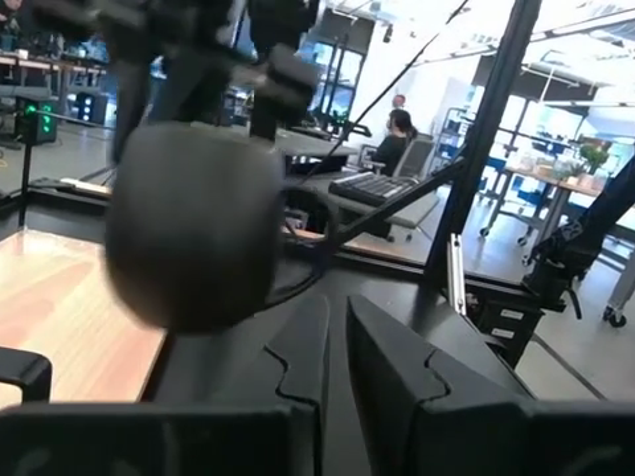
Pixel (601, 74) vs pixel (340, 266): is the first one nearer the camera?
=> no
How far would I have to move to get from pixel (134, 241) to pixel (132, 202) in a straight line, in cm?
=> 1.9 centimeters
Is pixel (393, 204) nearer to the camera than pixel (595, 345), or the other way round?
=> pixel (393, 204)
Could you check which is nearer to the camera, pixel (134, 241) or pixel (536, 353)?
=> pixel (134, 241)
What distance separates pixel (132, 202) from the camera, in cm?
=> 21.1 centimeters
